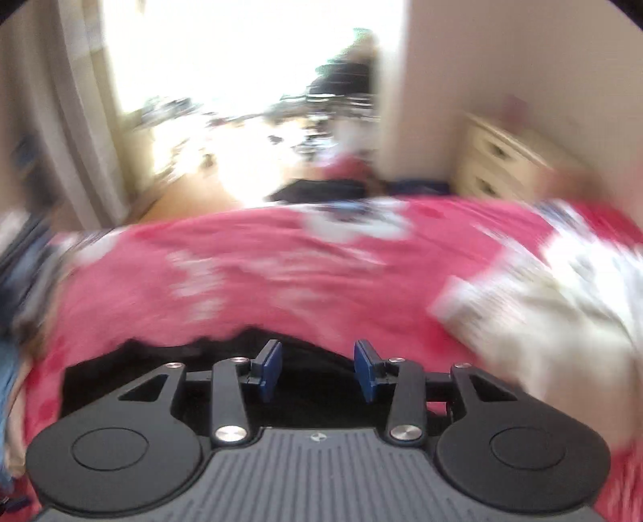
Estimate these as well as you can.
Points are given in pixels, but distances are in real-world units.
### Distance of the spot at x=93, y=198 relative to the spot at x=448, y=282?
about 162.1 cm

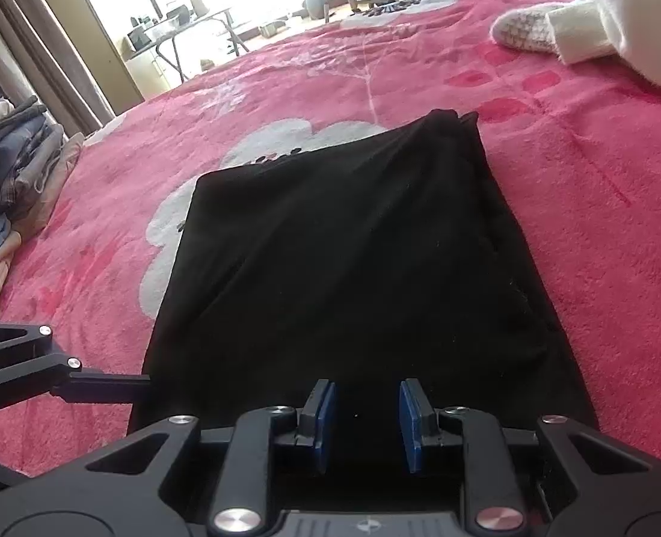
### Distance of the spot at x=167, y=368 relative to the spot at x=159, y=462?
about 19.7 cm

